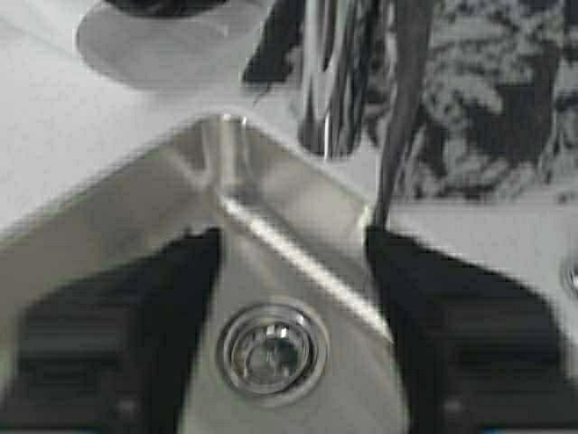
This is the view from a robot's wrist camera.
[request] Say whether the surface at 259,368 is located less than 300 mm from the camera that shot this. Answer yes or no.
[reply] No.
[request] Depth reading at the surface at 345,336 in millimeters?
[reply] About 507 mm.
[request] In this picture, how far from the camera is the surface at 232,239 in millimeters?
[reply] About 563 mm.
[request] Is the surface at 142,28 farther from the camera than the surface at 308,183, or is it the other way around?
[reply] The surface at 142,28.
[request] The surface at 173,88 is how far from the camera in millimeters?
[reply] About 541 mm.
